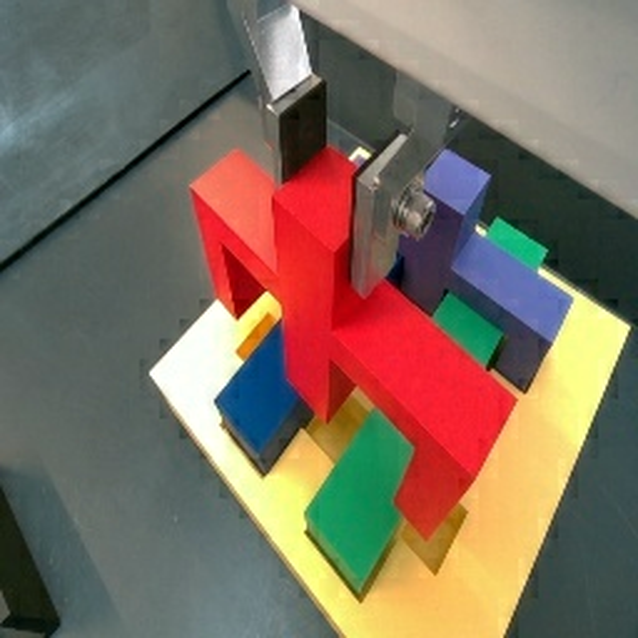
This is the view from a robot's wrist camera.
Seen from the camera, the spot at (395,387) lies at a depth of 144 millimeters.
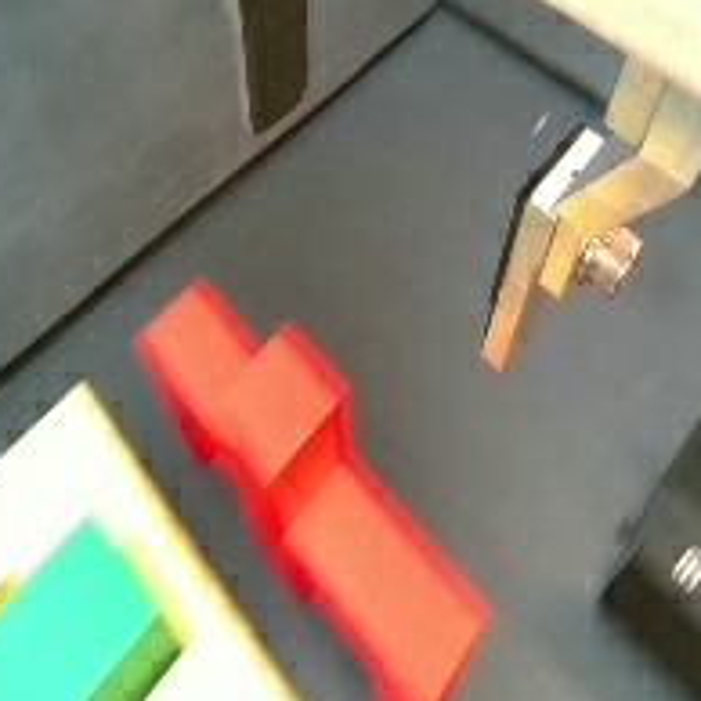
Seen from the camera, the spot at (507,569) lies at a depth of 257 millimeters.
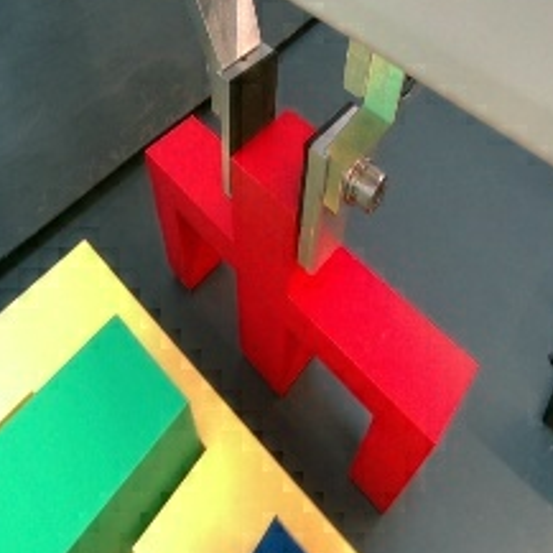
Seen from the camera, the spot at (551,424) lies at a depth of 201 millimeters.
